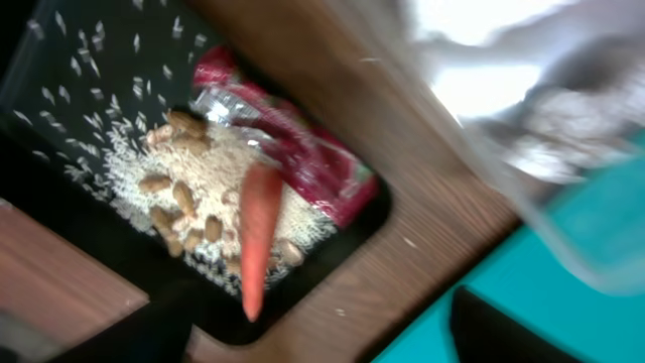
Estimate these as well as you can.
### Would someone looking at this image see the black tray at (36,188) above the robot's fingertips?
yes

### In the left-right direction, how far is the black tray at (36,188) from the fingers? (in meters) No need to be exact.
0.22 m left

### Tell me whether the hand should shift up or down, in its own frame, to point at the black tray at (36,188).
down

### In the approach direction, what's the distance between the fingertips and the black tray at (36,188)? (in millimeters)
153 mm

